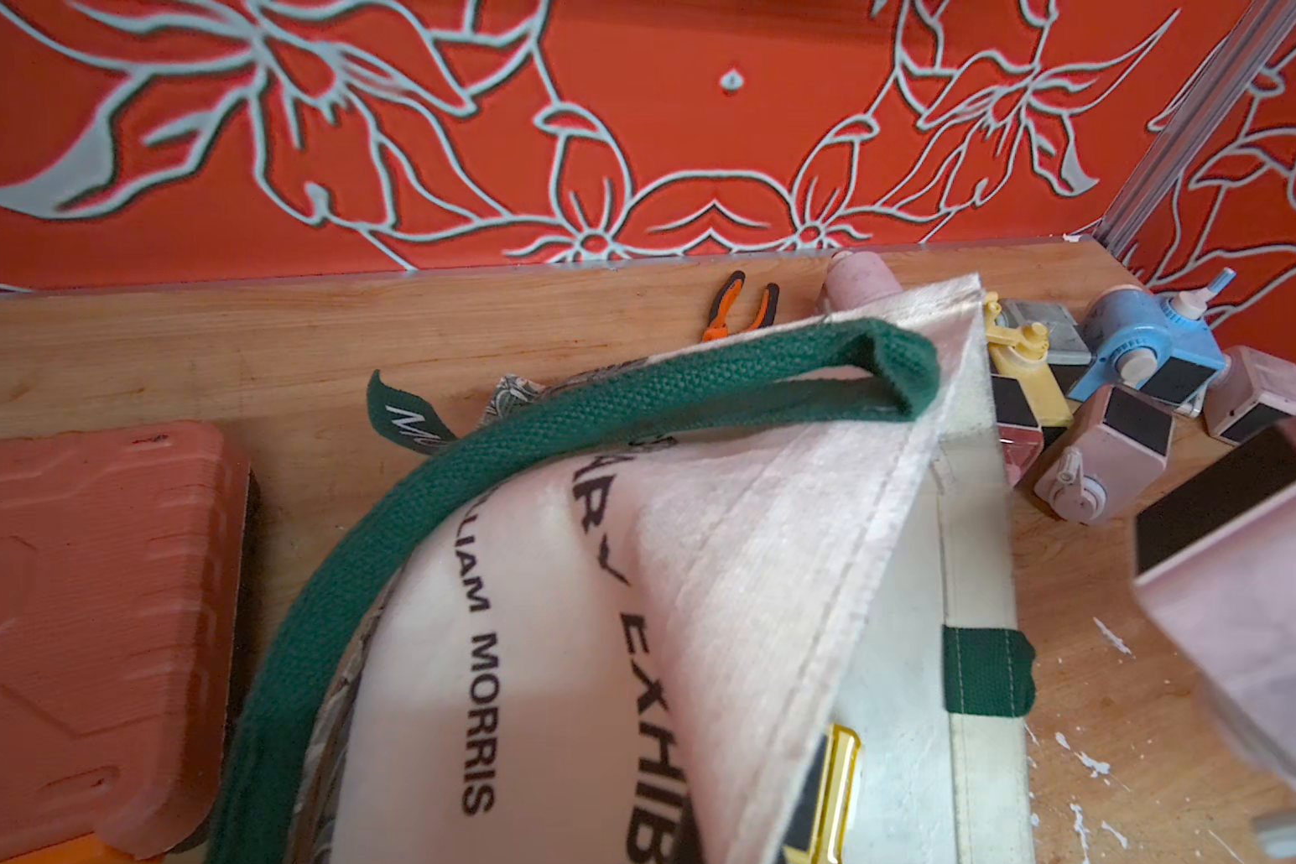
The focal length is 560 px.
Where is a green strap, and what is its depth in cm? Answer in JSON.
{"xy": [989, 686], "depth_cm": 23.4}
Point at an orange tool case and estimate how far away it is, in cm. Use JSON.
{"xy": [72, 539], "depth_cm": 24.6}
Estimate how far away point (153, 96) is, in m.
0.354
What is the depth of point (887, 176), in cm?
57.9
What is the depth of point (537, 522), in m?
0.132
